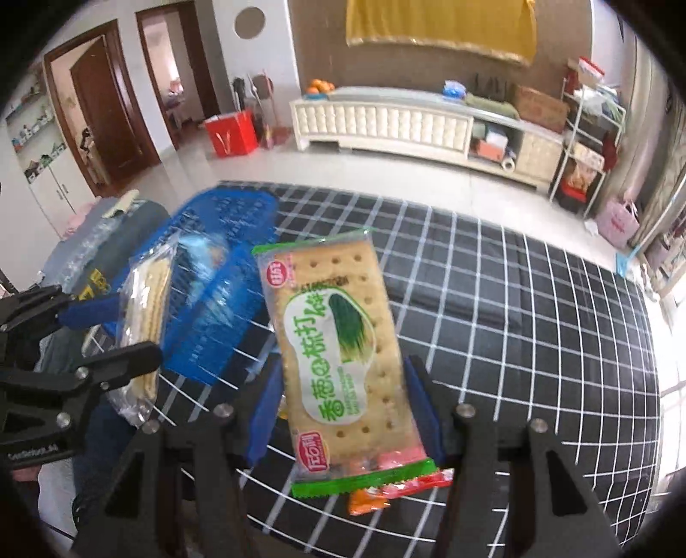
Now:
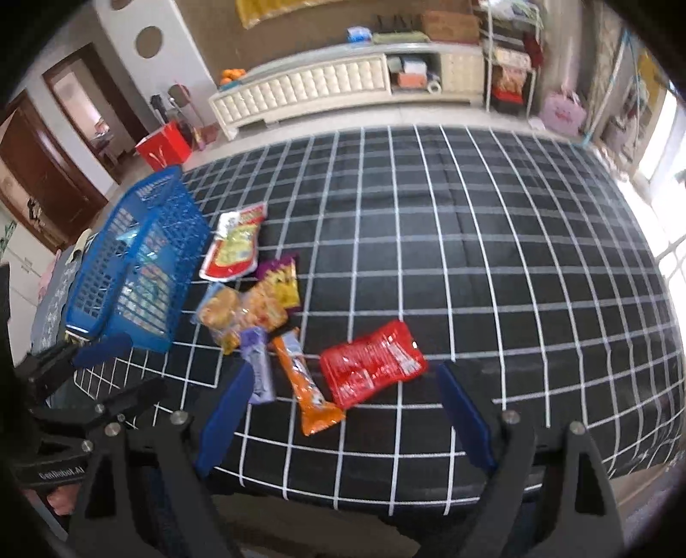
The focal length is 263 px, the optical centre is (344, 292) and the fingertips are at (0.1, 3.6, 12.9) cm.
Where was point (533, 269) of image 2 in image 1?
[563, 409]
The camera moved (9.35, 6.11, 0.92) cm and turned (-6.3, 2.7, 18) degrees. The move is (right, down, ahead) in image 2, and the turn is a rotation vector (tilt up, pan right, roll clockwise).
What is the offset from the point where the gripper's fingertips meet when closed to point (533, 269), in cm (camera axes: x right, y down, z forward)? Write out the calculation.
Match in image 1: (563, 409)
Lens distortion: too large to triangulate
Estimated depth ≈ 25.3 cm
Right of the camera ≈ 22.4 cm
Down from the camera ≈ -2.7 cm
From the fingertips = (right, down, depth) - fingertips = (22.4, -2.7, 25.3) - (0.1, 3.6, 12.9) = (22.3, -6.3, 12.4) cm
Would the fingertips close on that exact spot? no
